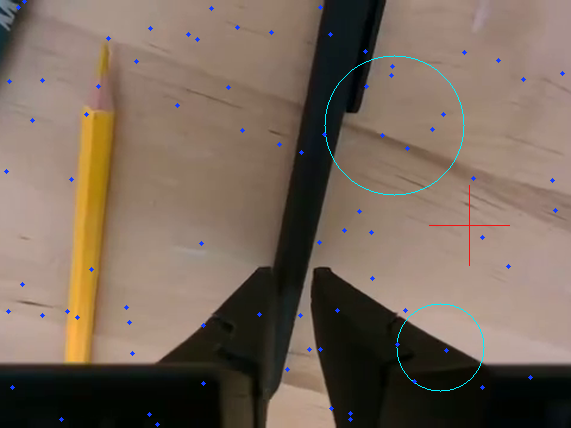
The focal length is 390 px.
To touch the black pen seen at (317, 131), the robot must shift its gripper 0.2in to the right, 1.6in up and 0.1in forward.
